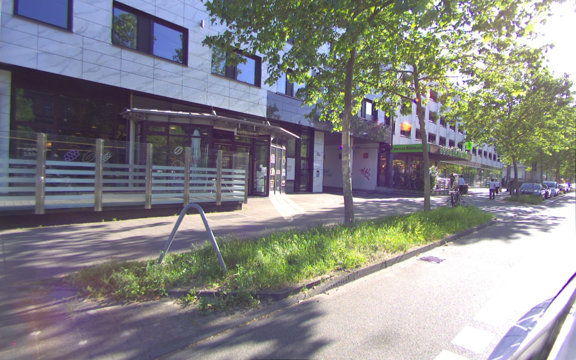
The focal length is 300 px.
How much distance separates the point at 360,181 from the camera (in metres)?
28.1

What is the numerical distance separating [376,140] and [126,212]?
22.7m

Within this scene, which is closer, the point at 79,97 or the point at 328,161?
the point at 79,97

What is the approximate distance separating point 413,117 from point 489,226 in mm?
27665

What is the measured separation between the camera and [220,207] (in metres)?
10.4

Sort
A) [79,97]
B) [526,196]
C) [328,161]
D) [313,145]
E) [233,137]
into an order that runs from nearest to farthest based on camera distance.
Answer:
[79,97] → [233,137] → [313,145] → [526,196] → [328,161]

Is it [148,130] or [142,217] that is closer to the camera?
[142,217]

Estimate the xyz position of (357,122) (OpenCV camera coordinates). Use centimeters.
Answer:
(548, -389, 2229)

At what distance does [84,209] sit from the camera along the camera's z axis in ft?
25.0

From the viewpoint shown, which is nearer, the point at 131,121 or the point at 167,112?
the point at 167,112

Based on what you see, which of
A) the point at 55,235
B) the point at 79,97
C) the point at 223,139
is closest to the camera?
the point at 55,235

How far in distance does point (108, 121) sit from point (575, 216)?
20857 mm

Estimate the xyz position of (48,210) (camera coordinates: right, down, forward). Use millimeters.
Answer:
(-5636, 784, 7108)

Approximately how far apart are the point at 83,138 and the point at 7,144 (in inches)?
425

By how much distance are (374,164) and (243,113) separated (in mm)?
14968

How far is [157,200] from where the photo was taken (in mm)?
8802

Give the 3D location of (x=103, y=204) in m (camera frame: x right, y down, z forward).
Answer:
(-4.77, 0.71, 7.84)

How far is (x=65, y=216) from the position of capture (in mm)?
7355

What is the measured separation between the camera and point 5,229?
653 cm

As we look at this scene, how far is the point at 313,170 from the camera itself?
20533 millimetres

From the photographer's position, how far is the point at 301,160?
19914mm

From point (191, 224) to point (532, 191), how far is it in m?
28.6

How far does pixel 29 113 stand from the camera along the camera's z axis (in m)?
10.4
